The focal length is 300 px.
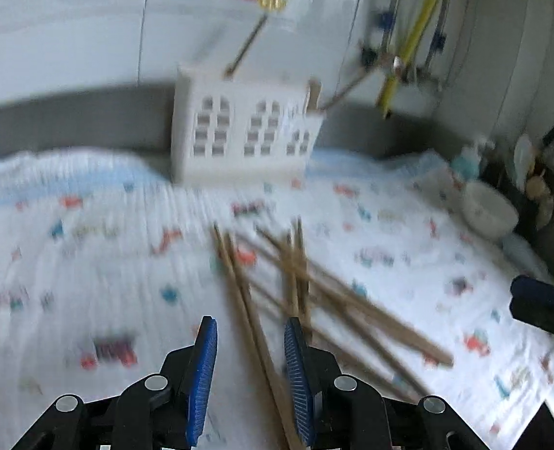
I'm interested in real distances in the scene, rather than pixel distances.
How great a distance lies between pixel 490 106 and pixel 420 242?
0.42m

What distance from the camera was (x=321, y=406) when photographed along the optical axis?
0.07m

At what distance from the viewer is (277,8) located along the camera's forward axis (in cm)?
36.0

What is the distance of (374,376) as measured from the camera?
0.20 meters

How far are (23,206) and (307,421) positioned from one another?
372 millimetres

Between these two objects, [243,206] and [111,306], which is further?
[243,206]

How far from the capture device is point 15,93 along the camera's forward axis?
25.4 cm

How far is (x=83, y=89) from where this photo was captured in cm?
30.3

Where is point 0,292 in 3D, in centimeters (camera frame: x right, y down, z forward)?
(-23.8, 5.3, 17.2)

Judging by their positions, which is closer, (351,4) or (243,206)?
(243,206)

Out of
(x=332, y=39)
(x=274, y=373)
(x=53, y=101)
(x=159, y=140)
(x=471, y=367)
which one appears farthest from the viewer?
(x=332, y=39)

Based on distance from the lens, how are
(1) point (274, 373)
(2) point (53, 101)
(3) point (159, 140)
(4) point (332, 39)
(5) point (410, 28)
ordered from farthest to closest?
1. (5) point (410, 28)
2. (4) point (332, 39)
3. (3) point (159, 140)
4. (2) point (53, 101)
5. (1) point (274, 373)

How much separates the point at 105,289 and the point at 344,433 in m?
0.22

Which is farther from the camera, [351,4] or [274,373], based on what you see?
[351,4]

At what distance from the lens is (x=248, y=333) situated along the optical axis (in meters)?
0.21

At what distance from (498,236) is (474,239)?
2.31 inches

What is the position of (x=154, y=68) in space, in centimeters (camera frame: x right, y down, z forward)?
(-16.0, -21.7, 34.3)

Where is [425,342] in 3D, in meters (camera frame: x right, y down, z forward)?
(0.139, 0.104, 0.238)

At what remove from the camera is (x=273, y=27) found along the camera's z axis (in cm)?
37.8

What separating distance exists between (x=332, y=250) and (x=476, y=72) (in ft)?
1.93

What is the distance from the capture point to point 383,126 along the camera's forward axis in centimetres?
56.2

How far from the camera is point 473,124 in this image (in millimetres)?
555

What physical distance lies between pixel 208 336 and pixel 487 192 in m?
0.60
